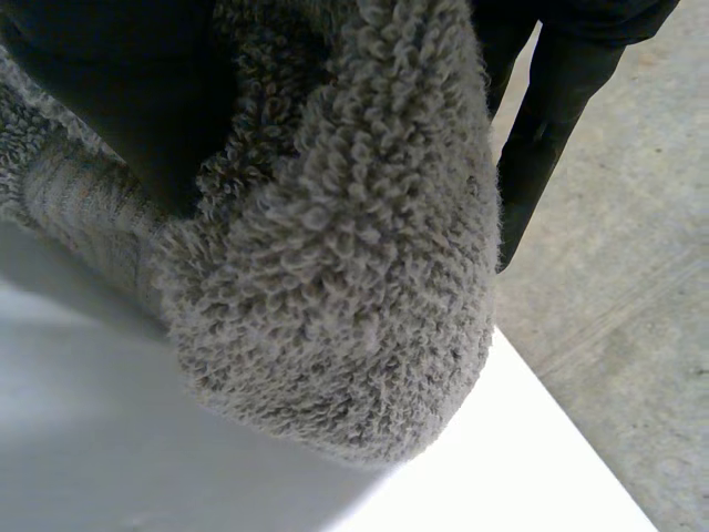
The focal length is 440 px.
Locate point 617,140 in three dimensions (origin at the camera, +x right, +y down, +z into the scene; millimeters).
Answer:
(380, -174, 616)

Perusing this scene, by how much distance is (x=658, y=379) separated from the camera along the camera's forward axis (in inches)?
20.50

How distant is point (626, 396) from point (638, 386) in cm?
1.9

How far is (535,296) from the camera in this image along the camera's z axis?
0.630 m

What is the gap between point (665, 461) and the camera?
498 millimetres

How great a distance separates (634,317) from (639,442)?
150mm

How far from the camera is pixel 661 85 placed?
23.59 inches

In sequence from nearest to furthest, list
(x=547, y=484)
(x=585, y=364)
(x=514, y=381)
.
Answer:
(x=547, y=484), (x=514, y=381), (x=585, y=364)

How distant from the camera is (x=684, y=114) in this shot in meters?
0.575

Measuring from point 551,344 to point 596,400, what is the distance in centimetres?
8.8

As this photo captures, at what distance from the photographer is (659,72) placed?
1.986ft

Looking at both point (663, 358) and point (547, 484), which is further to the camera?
point (663, 358)

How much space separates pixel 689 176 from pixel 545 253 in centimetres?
19.6

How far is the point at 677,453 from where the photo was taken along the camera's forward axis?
0.493 metres

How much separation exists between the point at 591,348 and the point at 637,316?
6.9 cm

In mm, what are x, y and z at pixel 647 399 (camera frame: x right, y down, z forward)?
(358, 165, 522)

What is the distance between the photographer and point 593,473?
0.437m

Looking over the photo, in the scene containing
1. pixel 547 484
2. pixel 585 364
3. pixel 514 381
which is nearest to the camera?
pixel 547 484

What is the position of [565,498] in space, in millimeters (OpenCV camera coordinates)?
(158, 173, 318)

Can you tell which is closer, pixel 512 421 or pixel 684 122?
pixel 512 421

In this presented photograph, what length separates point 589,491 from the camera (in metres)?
0.380

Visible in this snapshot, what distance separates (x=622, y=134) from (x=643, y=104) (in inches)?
1.92
